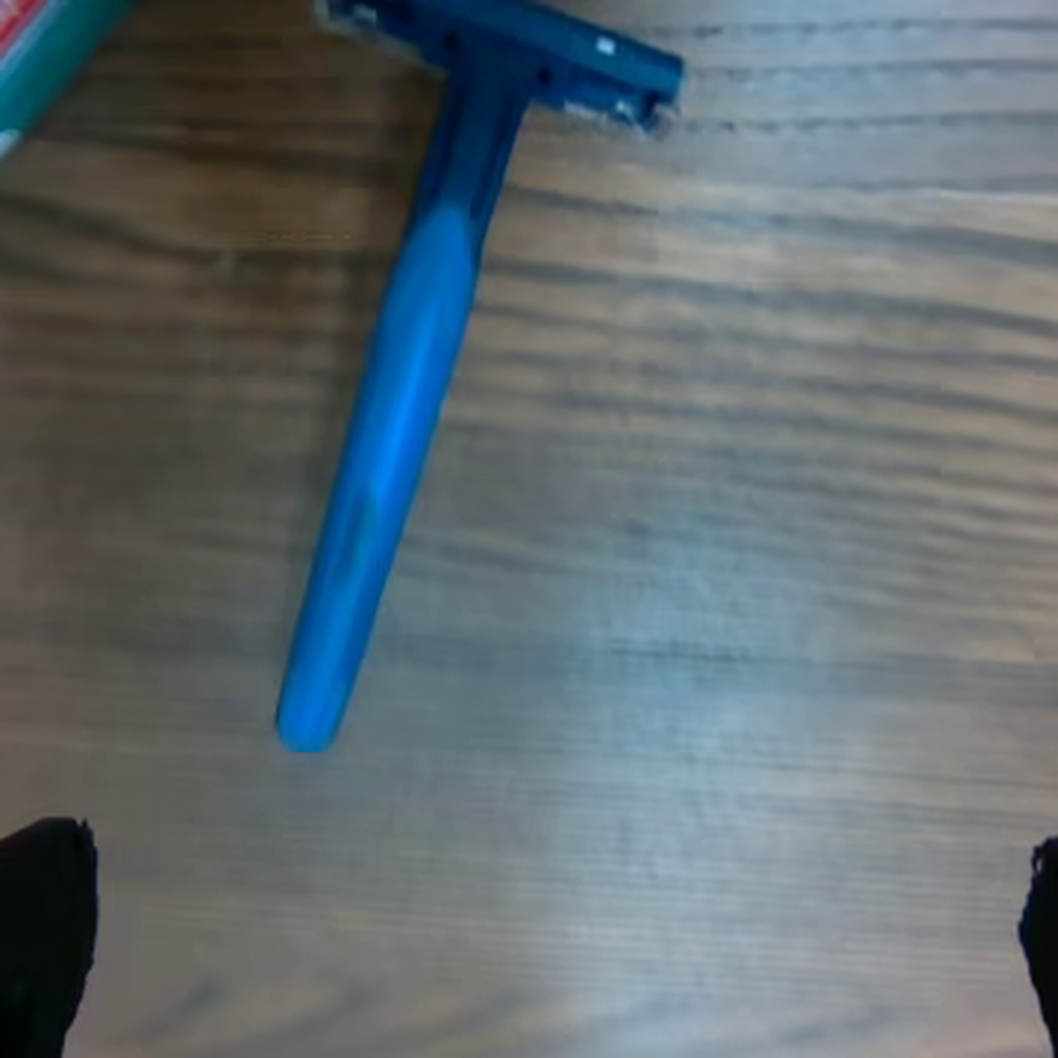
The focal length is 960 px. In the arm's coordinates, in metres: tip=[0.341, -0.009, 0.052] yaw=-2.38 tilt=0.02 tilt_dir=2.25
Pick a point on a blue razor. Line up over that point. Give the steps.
Blue razor: pixel (521, 57)
Spot straight below the gripper: (563, 569)
Error right in the image ≈ -0.006 m
Error up in the image ≈ 0.072 m
Image right, in the arm's axes = (cos(yaw), sin(yaw)) = (cos(-2.38), sin(-2.38)) = (-0.724, -0.690)
Image up, in the arm's axes = (-sin(yaw), cos(yaw)) = (0.690, -0.724)
Move = error right × image right + error up × image up = -0.006 × (-0.724, -0.690) + 0.072 × (0.690, -0.724) = (0.054, -0.048) m
New position = tip + move = (0.341, -0.009) + (0.054, -0.048) = (0.395, -0.057) m
Distance to move = √(0.054² + (-0.048)²) = 0.072 m
Lined up before the move (within 0.02 m)? 0.072 ≥ 0.02, so no
